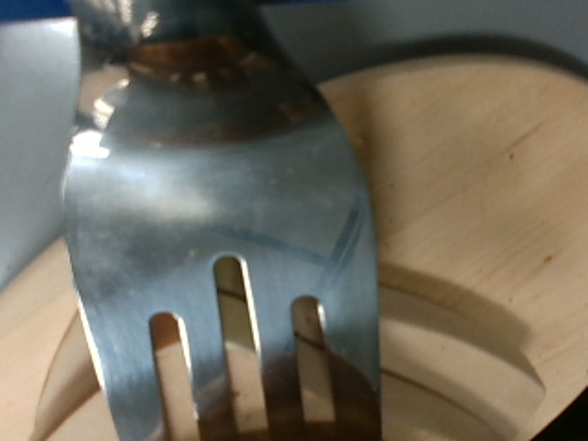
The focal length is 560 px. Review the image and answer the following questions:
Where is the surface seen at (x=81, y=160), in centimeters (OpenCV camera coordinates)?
(-3.1, -0.8, 7.9)

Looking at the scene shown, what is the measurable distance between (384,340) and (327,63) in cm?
5.7

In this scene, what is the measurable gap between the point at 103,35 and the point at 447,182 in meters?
0.07

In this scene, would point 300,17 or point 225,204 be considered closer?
point 225,204

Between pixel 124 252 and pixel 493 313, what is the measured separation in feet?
0.28

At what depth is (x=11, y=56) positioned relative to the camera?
4.34 inches

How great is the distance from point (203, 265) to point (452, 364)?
0.06 metres

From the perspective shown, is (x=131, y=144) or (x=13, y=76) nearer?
(x=131, y=144)

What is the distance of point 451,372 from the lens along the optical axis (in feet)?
0.37

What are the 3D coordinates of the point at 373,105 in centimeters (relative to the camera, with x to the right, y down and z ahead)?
(1.3, -2.1, 10.4)

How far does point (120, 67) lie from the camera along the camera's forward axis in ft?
0.26

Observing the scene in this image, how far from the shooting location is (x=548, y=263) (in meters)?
0.12

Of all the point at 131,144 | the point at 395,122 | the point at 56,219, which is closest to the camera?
the point at 131,144

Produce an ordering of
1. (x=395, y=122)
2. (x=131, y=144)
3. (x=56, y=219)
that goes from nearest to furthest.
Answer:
(x=131, y=144) < (x=395, y=122) < (x=56, y=219)

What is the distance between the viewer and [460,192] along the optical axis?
114 millimetres

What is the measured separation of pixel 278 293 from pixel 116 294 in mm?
23

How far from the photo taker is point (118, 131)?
79mm

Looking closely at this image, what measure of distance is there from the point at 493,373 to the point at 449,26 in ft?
0.23

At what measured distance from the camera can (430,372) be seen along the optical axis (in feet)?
0.37

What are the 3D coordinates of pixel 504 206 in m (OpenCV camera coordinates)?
(0.042, -0.002, 0.117)

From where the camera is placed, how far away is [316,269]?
0.09 metres

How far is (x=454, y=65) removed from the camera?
10.3cm

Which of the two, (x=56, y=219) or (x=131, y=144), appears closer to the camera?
(x=131, y=144)
